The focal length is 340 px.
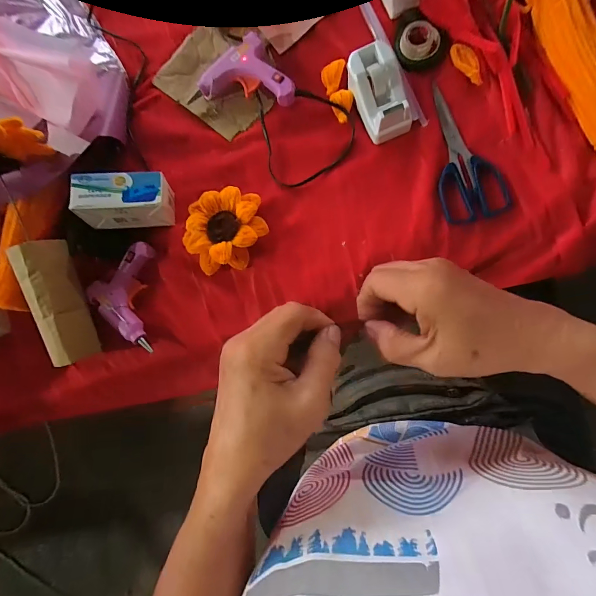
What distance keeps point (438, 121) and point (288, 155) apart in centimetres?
18.8

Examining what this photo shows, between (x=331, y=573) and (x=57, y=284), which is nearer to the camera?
(x=331, y=573)

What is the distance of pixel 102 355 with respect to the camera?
46.6 centimetres

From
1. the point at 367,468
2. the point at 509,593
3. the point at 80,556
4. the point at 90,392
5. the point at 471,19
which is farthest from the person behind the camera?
the point at 80,556

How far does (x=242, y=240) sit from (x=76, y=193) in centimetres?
19.8

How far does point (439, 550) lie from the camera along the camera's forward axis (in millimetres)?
194

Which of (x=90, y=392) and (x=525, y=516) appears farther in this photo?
(x=90, y=392)

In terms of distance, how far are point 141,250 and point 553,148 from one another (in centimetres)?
51.2

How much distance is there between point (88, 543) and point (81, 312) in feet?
3.215

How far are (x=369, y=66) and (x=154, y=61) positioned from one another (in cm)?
30.2

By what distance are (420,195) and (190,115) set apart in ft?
1.063

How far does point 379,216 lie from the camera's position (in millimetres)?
415

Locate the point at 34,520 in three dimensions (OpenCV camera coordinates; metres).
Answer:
(-0.794, 0.671, 1.015)

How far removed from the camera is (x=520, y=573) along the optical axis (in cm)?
17.0

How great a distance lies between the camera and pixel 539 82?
39.2 cm

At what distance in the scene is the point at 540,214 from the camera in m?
0.383

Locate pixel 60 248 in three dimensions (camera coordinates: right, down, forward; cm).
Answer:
(-29.6, -6.2, 42.0)

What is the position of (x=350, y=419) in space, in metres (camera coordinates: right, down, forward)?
(0.053, 0.122, 0.338)

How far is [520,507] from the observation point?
7.81 inches

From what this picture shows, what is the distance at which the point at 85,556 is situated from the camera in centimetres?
99.2

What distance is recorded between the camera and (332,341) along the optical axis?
0.228m

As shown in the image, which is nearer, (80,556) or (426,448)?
(426,448)

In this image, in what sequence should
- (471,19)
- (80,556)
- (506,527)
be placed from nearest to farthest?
(506,527) → (471,19) → (80,556)
